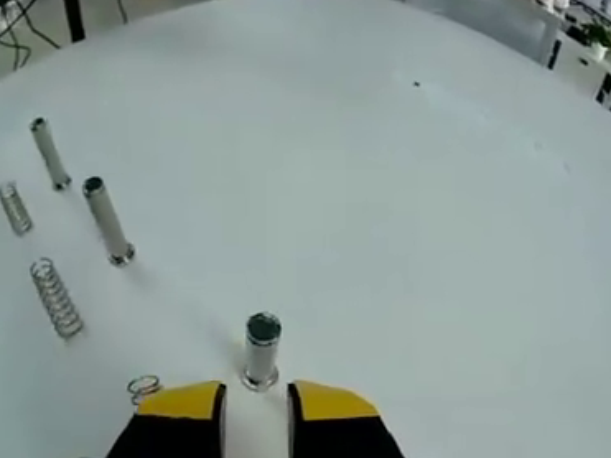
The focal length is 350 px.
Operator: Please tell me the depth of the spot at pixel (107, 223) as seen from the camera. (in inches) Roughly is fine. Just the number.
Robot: 6
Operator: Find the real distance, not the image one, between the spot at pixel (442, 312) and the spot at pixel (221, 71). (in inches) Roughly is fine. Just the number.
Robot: 13
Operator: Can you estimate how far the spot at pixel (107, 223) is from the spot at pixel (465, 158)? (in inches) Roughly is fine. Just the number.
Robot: 12
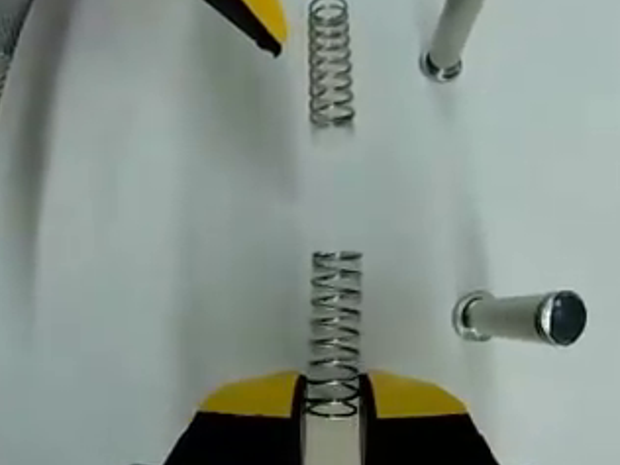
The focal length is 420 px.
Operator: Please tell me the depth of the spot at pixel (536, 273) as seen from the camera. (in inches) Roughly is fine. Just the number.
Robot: 5
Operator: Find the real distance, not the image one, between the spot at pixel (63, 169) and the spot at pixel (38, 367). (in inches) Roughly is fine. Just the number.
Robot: 3
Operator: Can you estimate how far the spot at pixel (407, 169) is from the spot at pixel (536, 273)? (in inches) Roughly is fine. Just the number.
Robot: 2
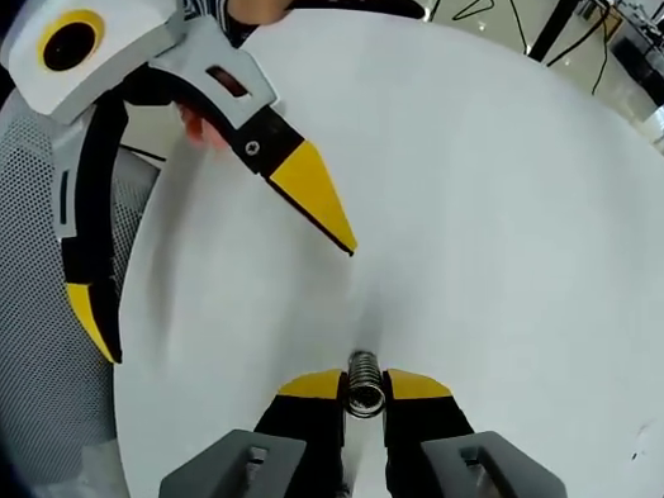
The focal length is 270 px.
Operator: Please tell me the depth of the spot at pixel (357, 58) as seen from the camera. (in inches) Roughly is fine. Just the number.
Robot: 8
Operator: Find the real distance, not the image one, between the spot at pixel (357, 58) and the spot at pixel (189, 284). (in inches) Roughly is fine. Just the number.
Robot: 9
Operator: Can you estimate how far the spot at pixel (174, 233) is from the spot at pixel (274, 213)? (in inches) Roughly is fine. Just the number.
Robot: 3
